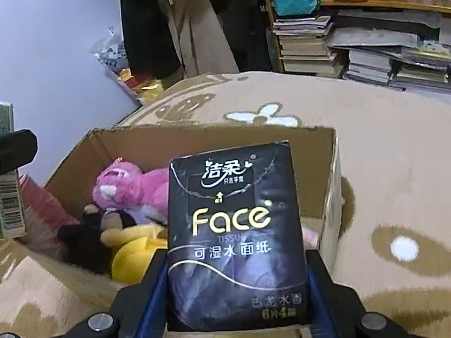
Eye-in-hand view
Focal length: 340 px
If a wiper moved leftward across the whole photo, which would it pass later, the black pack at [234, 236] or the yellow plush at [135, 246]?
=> The yellow plush.
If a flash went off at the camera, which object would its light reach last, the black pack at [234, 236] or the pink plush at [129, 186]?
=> The pink plush.
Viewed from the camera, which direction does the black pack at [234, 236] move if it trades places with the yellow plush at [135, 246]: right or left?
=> Left.
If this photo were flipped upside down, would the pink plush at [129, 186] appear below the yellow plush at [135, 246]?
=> Yes.
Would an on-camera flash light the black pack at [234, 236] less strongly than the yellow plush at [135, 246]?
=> No.
